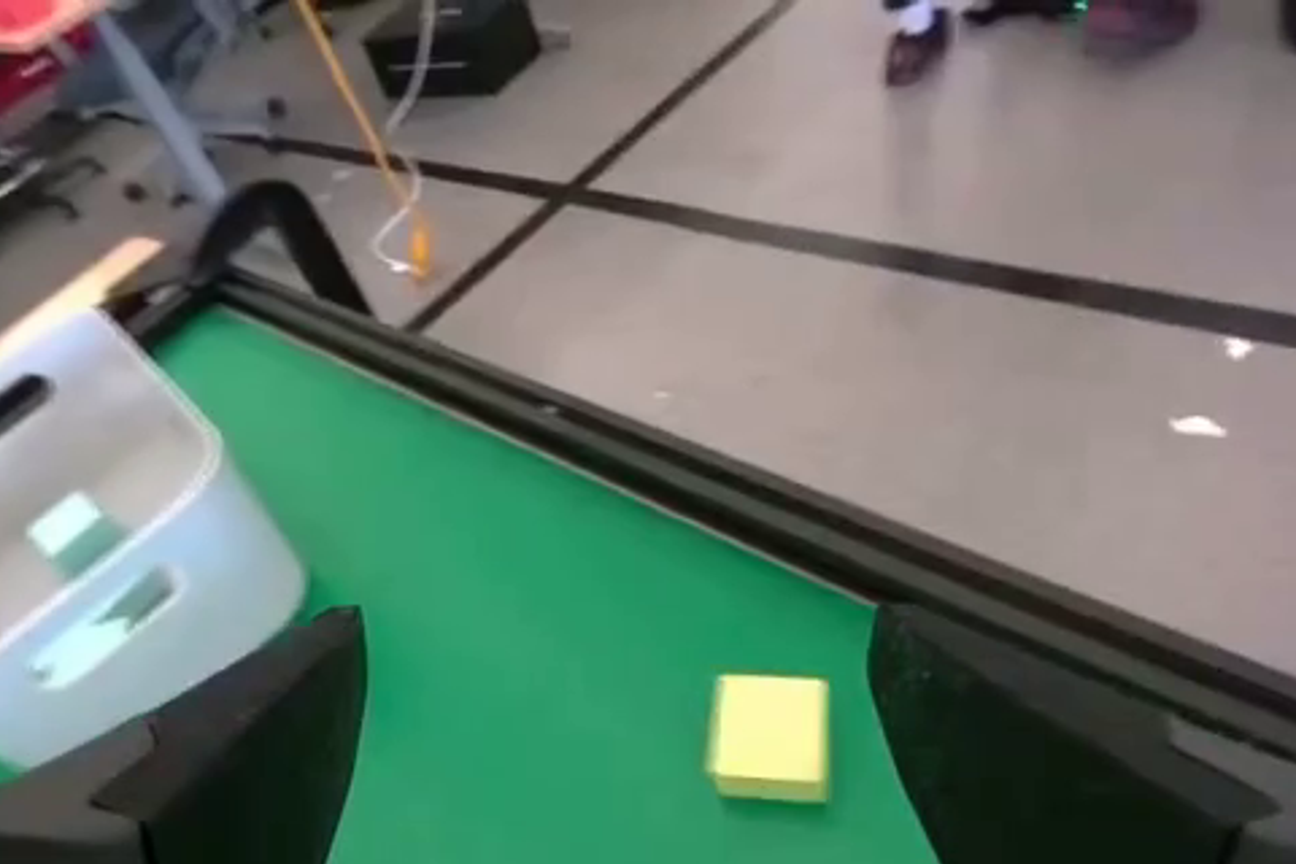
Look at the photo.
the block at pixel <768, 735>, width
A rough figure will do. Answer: 32 mm
